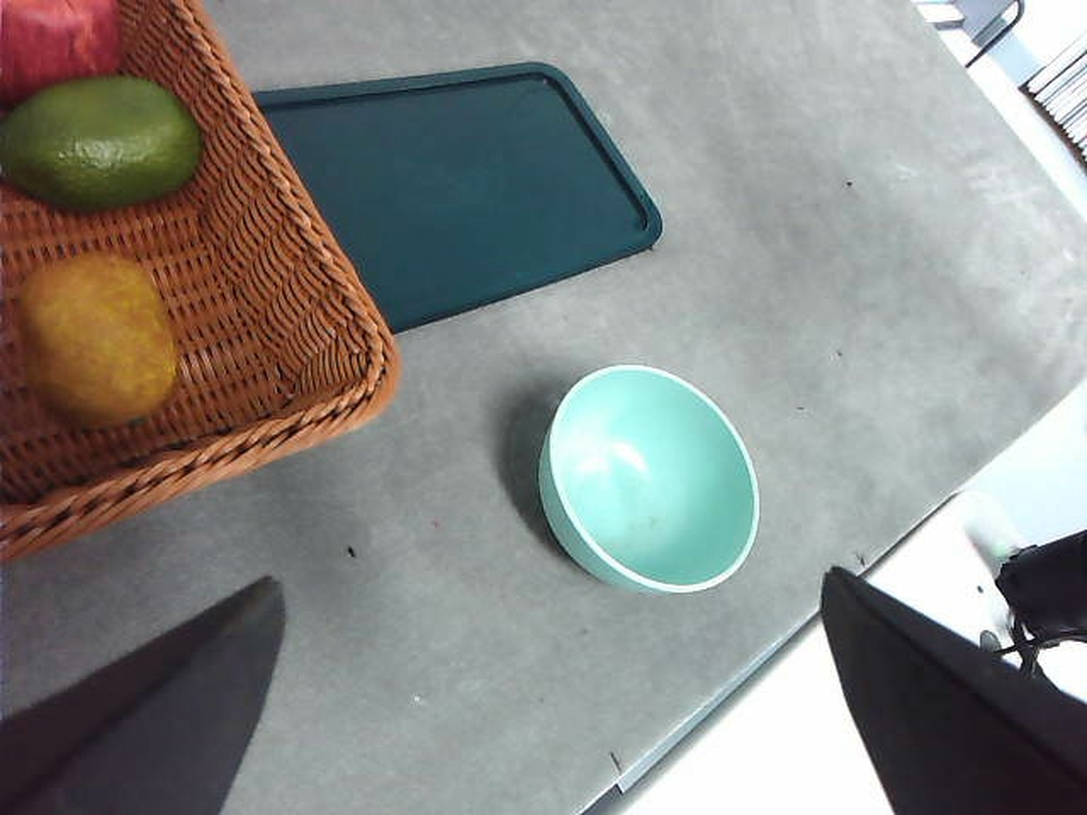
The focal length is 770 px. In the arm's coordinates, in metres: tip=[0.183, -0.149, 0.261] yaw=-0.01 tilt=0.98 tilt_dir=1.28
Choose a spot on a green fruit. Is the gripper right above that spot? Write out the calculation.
Green fruit: pixel (104, 141)
Spot straight below the gripper: (330, 784)
Error right in the picture ≈ -0.142 m
Error up in the picture ≈ 0.232 m
Picture right, in the arm's axes = (cos(yaw), sin(yaw)) = (cos(-0.01), sin(-0.01)) = (1.000, -0.010)
Picture up, in the arm's axes = (-sin(yaw), cos(yaw)) = (0.010, 1.000)
Move = error right × picture right + error up × picture up = -0.142 × (1.000, -0.010) + 0.232 × (0.010, 1.000) = (-0.140, 0.233) m
New position = tip + move = (0.183, -0.149) + (-0.140, 0.233) = (0.043, 0.084) m
Distance to move = √((-0.140)² + 0.233²) = 0.272 m
Lined up (within 0.02 m)? 0.272 ≥ 0.02, so no
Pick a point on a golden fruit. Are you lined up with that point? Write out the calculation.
Golden fruit: pixel (94, 338)
Spot straight below the gripper: (330, 784)
Error right in the picture ≈ -0.119 m
Error up in the picture ≈ 0.137 m
Picture right, in the arm's axes = (cos(yaw), sin(yaw)) = (cos(-0.01), sin(-0.01)) = (1.000, -0.010)
Picture up, in the arm's axes = (-sin(yaw), cos(yaw)) = (0.010, 1.000)
Move = error right × picture right + error up × picture up = -0.119 × (1.000, -0.010) + 0.137 × (0.010, 1.000) = (-0.118, 0.138) m
New position = tip + move = (0.183, -0.149) + (-0.118, 0.138) = (0.065, -0.011) m
Distance to move = √((-0.118)² + 0.138²) = 0.182 m
Lined up (within 0.02 m)? 0.182 ≥ 0.02, so no
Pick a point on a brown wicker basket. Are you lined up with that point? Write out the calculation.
Brown wicker basket: pixel (257, 253)
Spot straight below the gripper: (330, 784)
Error right in the picture ≈ -0.075 m
Error up in the picture ≈ 0.217 m
Picture right, in the arm's axes = (cos(yaw), sin(yaw)) = (cos(-0.01), sin(-0.01)) = (1.000, -0.010)
Picture up, in the arm's axes = (-sin(yaw), cos(yaw)) = (0.010, 1.000)
Move = error right × picture right + error up × picture up = -0.075 × (1.000, -0.010) + 0.217 × (0.010, 1.000) = (-0.073, 0.218) m
New position = tip + move = (0.183, -0.149) + (-0.073, 0.218) = (0.110, 0.069) m
Distance to move = √((-0.073)² + 0.218²) = 0.230 m
Lined up (within 0.02 m)? 0.230 ≥ 0.02, so no
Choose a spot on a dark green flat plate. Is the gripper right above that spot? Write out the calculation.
Dark green flat plate: pixel (457, 189)
Spot straight below the gripper: (330, 784)
Error right in the picture ≈ 0.023 m
Error up in the picture ≈ 0.332 m
Picture right, in the arm's axes = (cos(yaw), sin(yaw)) = (cos(-0.01), sin(-0.01)) = (1.000, -0.010)
Picture up, in the arm's axes = (-sin(yaw), cos(yaw)) = (0.010, 1.000)
Move = error right × picture right + error up × picture up = 0.023 × (1.000, -0.010) + 0.332 × (0.010, 1.000) = (0.026, 0.332) m
New position = tip + move = (0.183, -0.149) + (0.026, 0.332) = (0.209, 0.183) m
Distance to move = √(0.026² + 0.332²) = 0.333 m
Lined up (within 0.02 m)? 0.333 ≥ 0.02, so no
